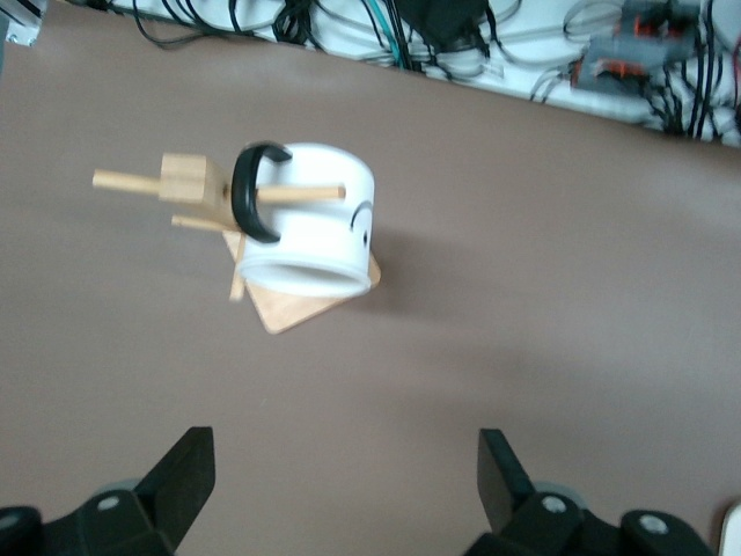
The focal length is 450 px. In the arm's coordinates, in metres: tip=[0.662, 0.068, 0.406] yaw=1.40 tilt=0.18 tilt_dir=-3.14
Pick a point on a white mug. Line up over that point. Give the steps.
White mug: pixel (307, 249)
Spot straight below the gripper: (377, 360)
Gap right in the picture ~ -0.033 m
Gap up in the picture ~ 0.094 m
Picture right, in the arm's axes = (cos(yaw), sin(yaw)) = (cos(1.40), sin(1.40)) = (0.170, 0.985)
Picture up, in the arm's axes = (-sin(yaw), cos(yaw)) = (-0.985, 0.170)
Move = gap right * picture right + gap up * picture up = -0.033 * (0.170, 0.985) + 0.094 * (-0.985, 0.170) = (-0.098, -0.017) m
Target = tip + move = (0.662, 0.068) + (-0.098, -0.017) = (0.564, 0.051) m
Distance to move = sqrt((-0.098)**2 + (-0.017)**2) = 0.099 m
Lined up already (within 0.02 m)? 0.099 >= 0.02, so no
